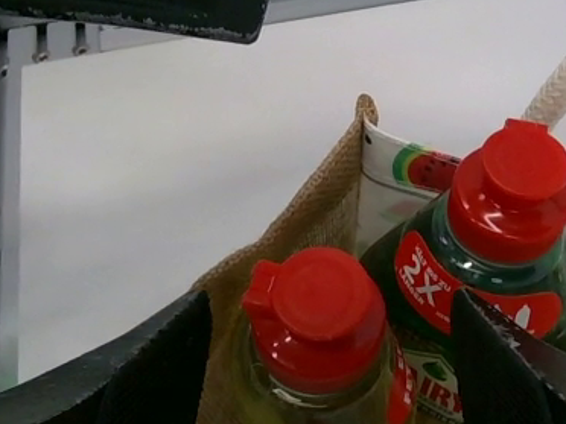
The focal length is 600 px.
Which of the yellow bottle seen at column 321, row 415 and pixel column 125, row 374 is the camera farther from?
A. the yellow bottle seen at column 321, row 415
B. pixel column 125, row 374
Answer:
A.
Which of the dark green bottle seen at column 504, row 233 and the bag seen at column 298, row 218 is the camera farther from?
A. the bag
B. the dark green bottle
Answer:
A.
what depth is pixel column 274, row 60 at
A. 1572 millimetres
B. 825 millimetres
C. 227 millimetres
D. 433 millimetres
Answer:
D.
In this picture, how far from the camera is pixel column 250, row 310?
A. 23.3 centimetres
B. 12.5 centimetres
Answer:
B.
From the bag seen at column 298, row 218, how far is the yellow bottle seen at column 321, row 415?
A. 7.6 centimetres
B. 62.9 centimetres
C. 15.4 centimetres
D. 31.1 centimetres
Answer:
A.
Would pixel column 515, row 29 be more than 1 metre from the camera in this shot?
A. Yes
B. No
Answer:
B.
